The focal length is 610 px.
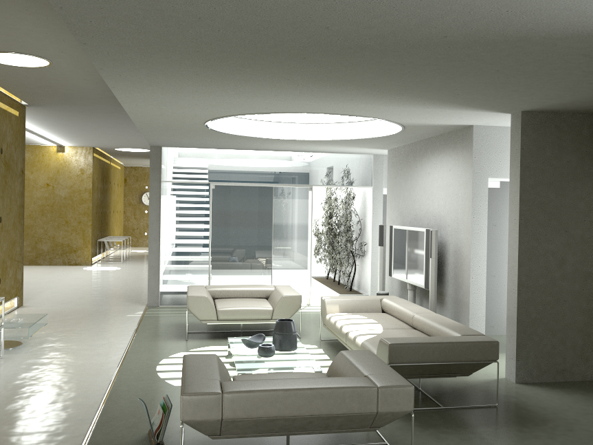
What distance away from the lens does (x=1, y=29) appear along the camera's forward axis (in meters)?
5.68

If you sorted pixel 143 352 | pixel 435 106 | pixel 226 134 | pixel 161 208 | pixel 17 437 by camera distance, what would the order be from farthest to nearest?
pixel 161 208 > pixel 226 134 > pixel 143 352 > pixel 435 106 > pixel 17 437

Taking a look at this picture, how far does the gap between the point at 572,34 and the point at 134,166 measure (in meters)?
23.0

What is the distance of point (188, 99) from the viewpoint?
18.8ft

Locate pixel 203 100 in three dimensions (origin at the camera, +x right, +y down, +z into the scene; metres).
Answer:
(-0.88, -1.16, 5.79)

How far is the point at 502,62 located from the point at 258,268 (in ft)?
23.3

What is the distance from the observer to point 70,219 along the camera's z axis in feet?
55.5

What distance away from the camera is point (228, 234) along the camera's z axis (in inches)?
413

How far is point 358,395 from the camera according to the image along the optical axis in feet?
12.6

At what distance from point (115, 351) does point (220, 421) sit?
3792 mm

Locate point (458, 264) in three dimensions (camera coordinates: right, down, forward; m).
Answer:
(1.97, 0.51, 7.36)

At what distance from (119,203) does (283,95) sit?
1931 cm

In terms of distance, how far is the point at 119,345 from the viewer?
7.42 meters

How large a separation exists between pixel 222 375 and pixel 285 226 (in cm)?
651

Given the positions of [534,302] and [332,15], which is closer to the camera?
[332,15]

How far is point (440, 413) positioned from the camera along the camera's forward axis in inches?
202

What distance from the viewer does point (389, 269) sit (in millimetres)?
9208

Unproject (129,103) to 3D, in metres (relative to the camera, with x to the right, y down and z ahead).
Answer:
(-1.65, -1.18, 6.04)

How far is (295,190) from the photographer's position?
10666mm

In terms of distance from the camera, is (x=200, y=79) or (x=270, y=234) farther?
(x=270, y=234)

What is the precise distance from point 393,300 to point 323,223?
209 inches

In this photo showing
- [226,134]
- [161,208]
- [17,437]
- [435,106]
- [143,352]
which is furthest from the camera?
[161,208]

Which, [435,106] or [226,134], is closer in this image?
[435,106]
